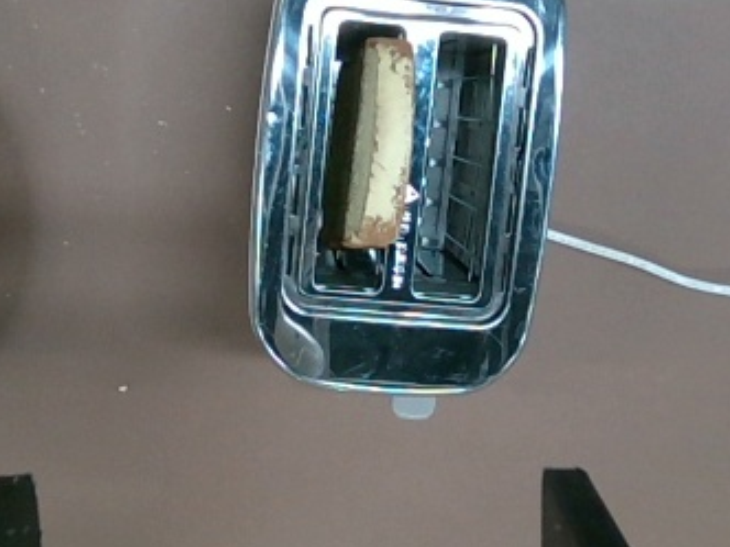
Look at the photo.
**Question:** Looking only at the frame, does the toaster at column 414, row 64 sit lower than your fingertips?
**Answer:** no

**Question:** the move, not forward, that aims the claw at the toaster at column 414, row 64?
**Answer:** 4.5 centimeters right, 8.4 centimeters up

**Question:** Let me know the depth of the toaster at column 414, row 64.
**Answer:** 40.6 centimeters

